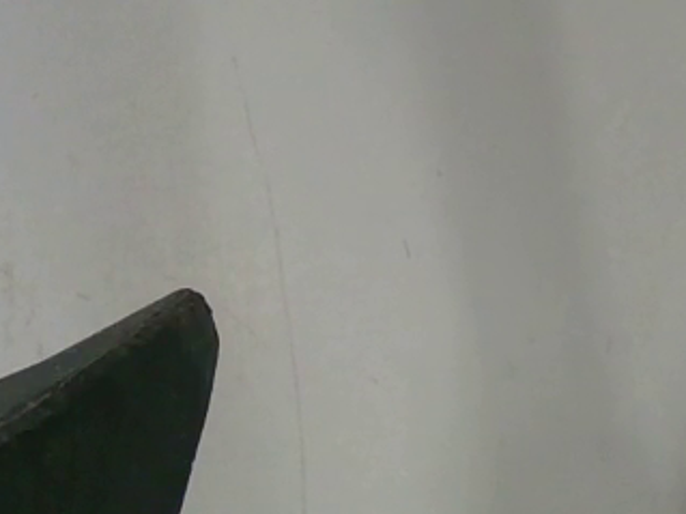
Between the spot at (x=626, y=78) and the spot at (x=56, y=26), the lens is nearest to the spot at (x=626, y=78).
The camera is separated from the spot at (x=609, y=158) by 15.8 in.
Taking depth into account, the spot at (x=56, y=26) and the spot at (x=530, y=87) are 11.6 in apart.
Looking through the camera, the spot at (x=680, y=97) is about 15.4 in away.
